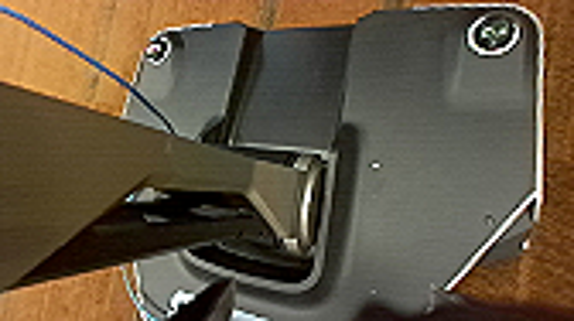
Question: From the spot at (x=251, y=261), how far is the spot at (x=244, y=250) in cm?
Answer: 2.0

Question: Would the spot at (x=326, y=240) be more than 91 cm from the camera in this shot?
Answer: no

Question: Say whether the spot at (x=22, y=182) sits closer to the lens than the spot at (x=469, y=35) does.
Answer: yes

Question: Depth check: which is nearer the camera, the spot at (x=244, y=250) or the spot at (x=90, y=25)?
Answer: spot at (x=244, y=250)

Question: Range to the spot at (x=353, y=250) in cm?
Answer: 36.6

Question: Please estimate how far the spot at (x=22, y=182) lies from the spot at (x=353, y=250). (in cm)
Answer: 32.2

